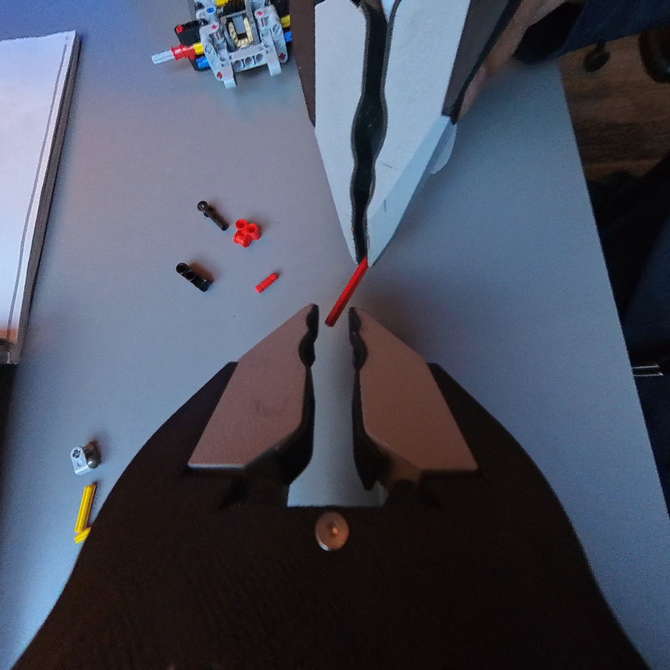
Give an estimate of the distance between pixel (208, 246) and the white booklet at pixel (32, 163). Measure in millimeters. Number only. 152
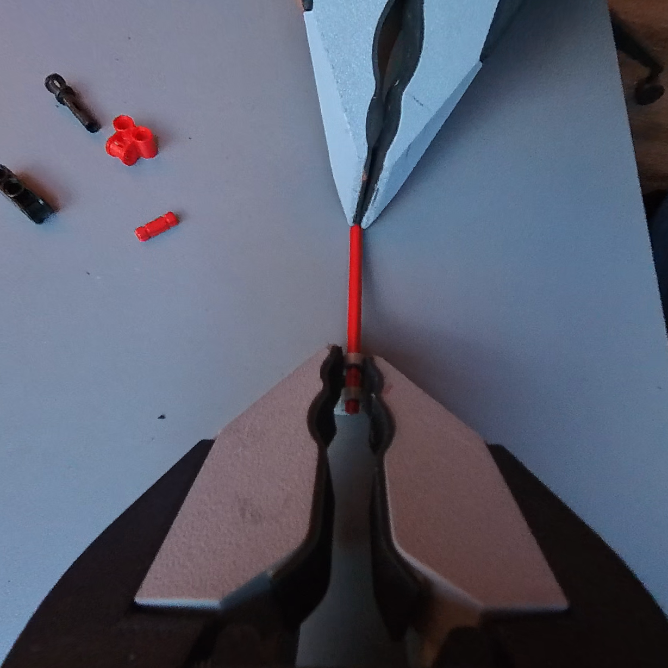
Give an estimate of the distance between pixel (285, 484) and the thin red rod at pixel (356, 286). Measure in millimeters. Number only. 95
